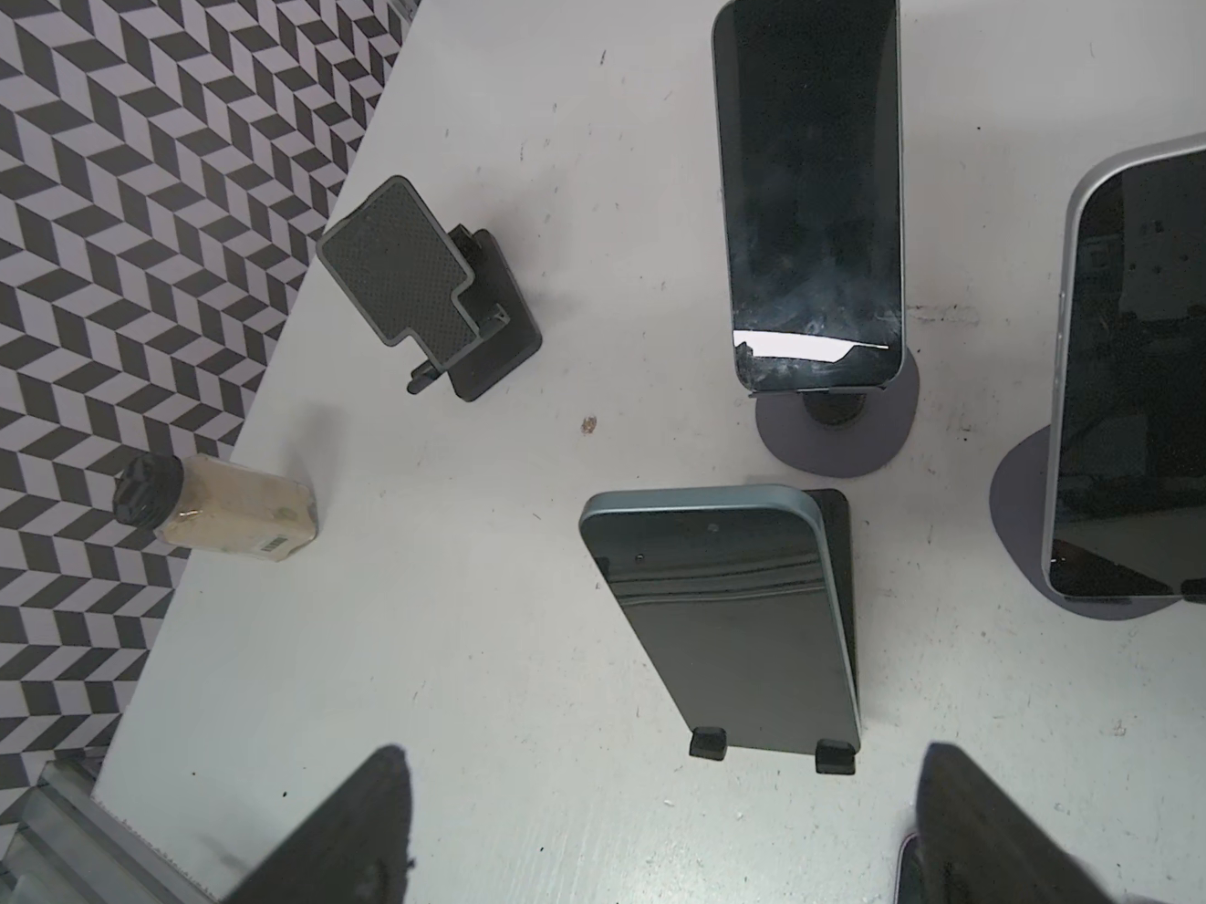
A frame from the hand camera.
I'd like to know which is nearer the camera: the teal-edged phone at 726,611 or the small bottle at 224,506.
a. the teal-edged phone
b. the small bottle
a. the teal-edged phone
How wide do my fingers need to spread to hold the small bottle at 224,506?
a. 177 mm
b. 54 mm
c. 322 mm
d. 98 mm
b. 54 mm
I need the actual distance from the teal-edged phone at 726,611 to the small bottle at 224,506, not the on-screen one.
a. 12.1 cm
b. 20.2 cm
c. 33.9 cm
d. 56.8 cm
c. 33.9 cm
